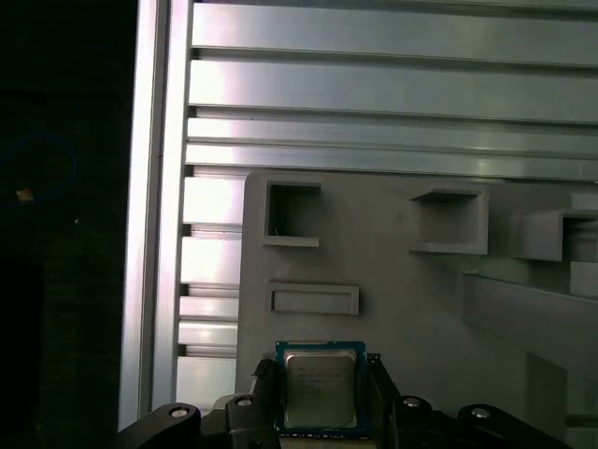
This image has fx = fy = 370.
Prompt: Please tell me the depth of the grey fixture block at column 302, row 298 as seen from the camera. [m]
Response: 0.230 meters.

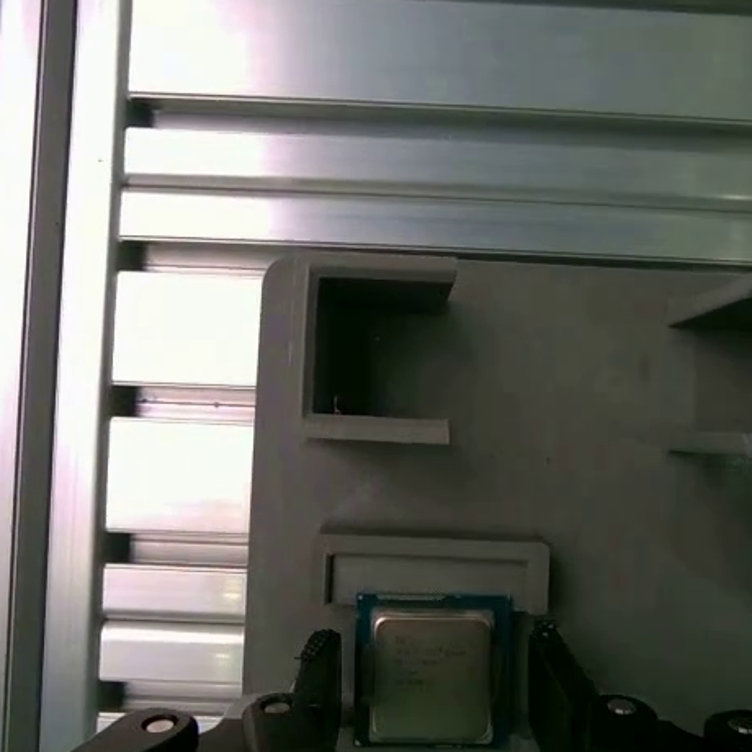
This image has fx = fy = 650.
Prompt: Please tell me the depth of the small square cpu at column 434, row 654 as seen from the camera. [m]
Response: 0.154 meters.

